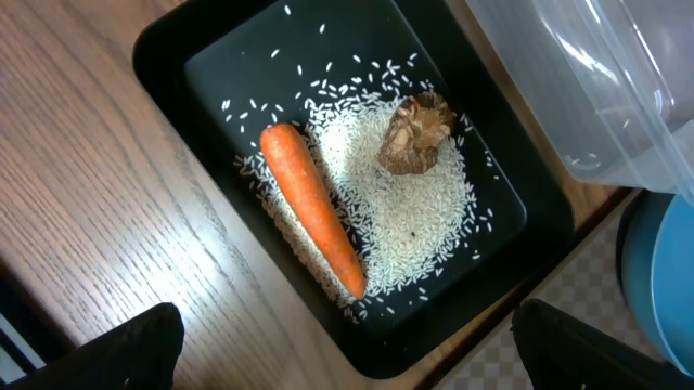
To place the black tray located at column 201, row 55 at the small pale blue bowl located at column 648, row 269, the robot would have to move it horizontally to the right in the image.
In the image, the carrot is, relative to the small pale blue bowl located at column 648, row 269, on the left.
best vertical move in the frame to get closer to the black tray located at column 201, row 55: up
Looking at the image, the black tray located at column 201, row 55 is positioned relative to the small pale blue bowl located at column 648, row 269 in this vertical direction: up.
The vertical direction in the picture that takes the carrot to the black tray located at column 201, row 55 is up.
